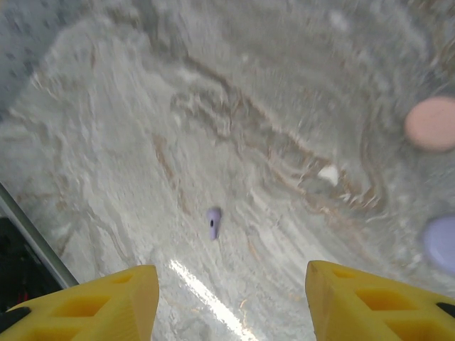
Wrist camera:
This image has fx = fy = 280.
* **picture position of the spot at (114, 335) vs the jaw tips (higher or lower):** Lower
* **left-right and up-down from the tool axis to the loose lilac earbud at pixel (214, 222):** Left: 1.6 centimetres, then down: 11.1 centimetres
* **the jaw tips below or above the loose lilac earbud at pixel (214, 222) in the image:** Below
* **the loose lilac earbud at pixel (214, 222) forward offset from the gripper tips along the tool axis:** 18.4 centimetres
